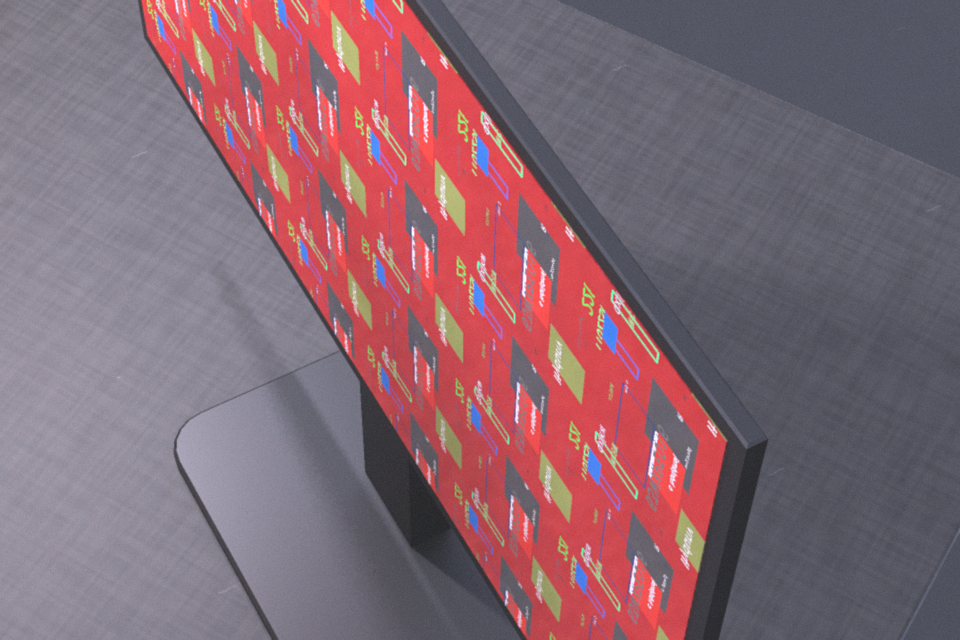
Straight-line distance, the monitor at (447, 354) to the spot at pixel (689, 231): 17 inches.
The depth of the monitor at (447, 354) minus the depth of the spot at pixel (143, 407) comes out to -13 inches.
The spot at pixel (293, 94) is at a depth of 37 inches.
